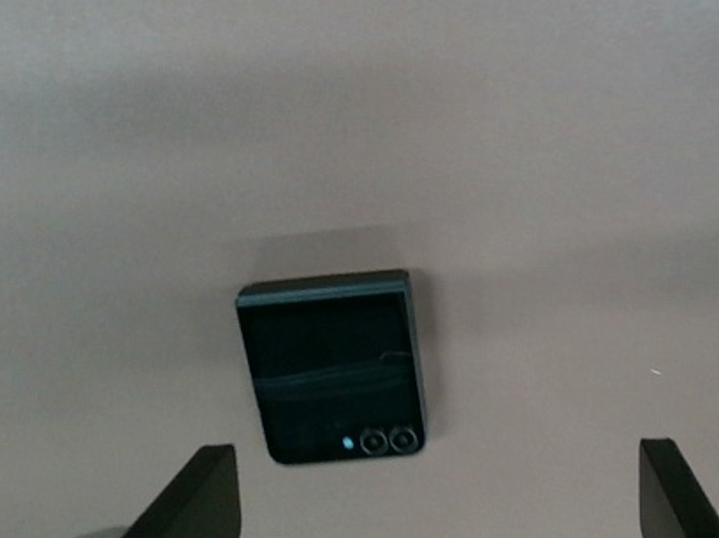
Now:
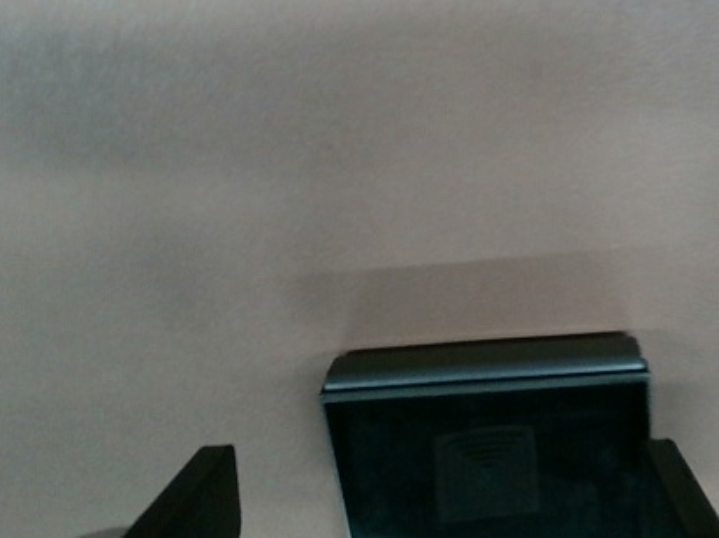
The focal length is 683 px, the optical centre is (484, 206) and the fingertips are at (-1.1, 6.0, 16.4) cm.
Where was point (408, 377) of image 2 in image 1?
[281, 293]
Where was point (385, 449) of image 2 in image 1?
[271, 335]
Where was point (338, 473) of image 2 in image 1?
[245, 349]
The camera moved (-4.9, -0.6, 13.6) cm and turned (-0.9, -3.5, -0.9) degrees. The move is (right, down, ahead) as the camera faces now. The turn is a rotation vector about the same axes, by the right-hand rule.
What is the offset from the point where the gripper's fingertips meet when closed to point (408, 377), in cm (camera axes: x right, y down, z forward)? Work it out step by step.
Same point in image 1: (281, 293)
Lens distortion: small
Corrected for the turn = (281, 293) rotated by (0.9, 3.5, 0.9) degrees = (325, 278)
Parallax in y = 278 - 377 = -99 px
Pixels from centre = 278 - 206 = 72 px
Depth = (focal length × move down - pixels from centre × move ahead) / parallax = (683 × (-0.6) - 72 × 13.6) / (-99) = (-409.8 - 979.2) / (-99) = -1389 / (-99) = 14.0 cm
Right of the camera = (x - centre x) × depth / focal length = (408 - 484) × 14.0 / 683 = -1.6 cm
Down from the camera = (y - centre y) × depth / focal length = (377 - 206) × 14.0 / 683 = 3.5 cm
From the fingertips = (right, down, depth) - fingertips = (-1.6, 3.5, 14.0) - (-1.1, 6.0, 16.4) = (-0.5, -2.5, -2.4) cm
Between the fingers? no
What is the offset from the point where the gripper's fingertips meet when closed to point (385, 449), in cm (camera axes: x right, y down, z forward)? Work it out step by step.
Same point in image 1: (271, 335)
Lens distortion: small
Corrected for the turn = (271, 335) rotated by (0.9, 3.5, 0.9) degrees = (315, 319)
Parallax in y = 319 - 449 = -130 px
Pixels from centre = 319 - 206 = 113 px
Depth = (focal length × move down - pixels from centre × move ahead) / parallax = (683 × (-0.6) - 113 × 13.6) / (-130) = (-409.8 - 1536.8) / (-130) = -1946.6 / (-130) = 15.0 cm
Right of the camera = (x - centre x) × depth / focal length = (385 - 484) × 15.0 / 683 = -2.2 cm
Down from the camera = (y - centre y) × depth / focal length = (449 - 206) × 15.0 / 683 = 5.3 cm
From the fingertips = (right, down, depth) - fingertips = (-2.2, 5.3, 15.0) - (-1.1, 6.0, 16.4) = (-1.1, -0.7, -1.4) cm
Between the fingers? yes
